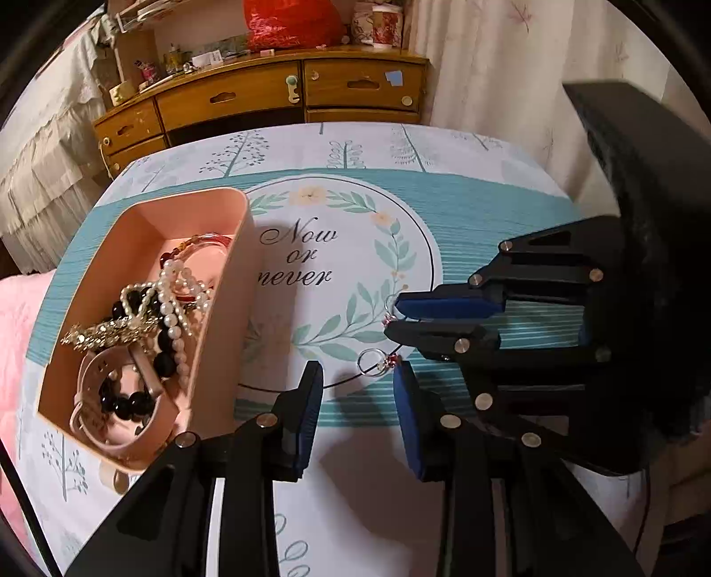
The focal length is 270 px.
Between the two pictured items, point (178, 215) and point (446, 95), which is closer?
point (178, 215)

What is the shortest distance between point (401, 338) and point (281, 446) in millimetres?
86

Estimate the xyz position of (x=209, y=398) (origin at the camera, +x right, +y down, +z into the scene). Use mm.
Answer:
(-63, 43, 102)

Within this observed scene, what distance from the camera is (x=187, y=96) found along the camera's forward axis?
0.541 metres

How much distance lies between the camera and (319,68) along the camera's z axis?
0.537 metres

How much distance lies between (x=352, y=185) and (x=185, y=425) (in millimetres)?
224

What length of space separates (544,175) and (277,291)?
1.232 ft

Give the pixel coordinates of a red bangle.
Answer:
(204, 242)

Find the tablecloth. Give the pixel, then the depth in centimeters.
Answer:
(466, 213), 21.9 centimeters

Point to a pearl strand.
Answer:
[172,320]

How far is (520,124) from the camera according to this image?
32.7 centimetres

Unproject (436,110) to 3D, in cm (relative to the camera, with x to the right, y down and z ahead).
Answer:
(21.4, -49.4, 55.7)

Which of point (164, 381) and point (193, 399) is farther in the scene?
point (164, 381)

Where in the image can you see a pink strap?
(95, 377)

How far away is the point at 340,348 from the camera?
151 millimetres

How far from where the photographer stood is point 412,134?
0.306 metres

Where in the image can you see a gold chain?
(104, 333)

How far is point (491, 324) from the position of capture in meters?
0.162

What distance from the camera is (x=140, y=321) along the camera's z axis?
12.8cm

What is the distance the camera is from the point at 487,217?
0.717 feet

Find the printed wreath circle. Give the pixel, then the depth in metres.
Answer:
(433, 248), 0.194 metres

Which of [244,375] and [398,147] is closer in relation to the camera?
[244,375]

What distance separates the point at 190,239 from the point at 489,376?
0.706 ft
